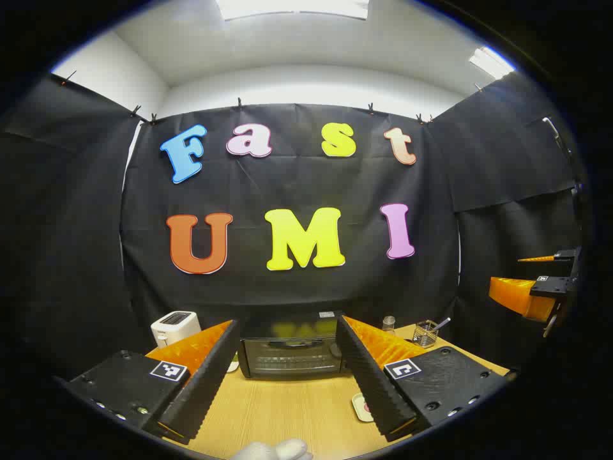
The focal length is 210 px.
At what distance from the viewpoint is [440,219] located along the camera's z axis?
88.1 cm

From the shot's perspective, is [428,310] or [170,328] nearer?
[170,328]

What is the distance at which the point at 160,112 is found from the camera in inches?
32.86

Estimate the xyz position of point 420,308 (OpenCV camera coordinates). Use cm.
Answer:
(57.3, 42.9, 82.8)

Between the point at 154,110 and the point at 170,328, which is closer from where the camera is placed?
the point at 170,328

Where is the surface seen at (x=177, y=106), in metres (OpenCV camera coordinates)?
(-0.782, -0.896, 0.856)

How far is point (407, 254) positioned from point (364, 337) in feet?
2.874

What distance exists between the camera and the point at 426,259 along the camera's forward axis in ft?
2.816

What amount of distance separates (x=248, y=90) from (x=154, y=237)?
1.082 m

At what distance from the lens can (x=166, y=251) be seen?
0.712 metres

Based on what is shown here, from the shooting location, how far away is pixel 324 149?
0.936m

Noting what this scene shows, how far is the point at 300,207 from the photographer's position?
878mm

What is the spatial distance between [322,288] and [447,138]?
1.135 meters

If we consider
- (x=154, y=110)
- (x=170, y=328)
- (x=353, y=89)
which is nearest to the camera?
(x=170, y=328)

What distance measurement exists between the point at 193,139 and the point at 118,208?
0.527m

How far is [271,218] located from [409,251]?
2.151 ft

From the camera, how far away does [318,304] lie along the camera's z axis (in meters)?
0.781

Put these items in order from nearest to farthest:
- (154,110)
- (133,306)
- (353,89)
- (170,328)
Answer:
(170,328)
(133,306)
(154,110)
(353,89)

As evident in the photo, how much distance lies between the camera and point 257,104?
910 mm

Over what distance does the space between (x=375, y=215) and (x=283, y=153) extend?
0.538 m

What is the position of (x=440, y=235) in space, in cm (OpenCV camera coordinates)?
(68.2, 2.6, 87.1)

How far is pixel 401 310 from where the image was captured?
82.1 centimetres
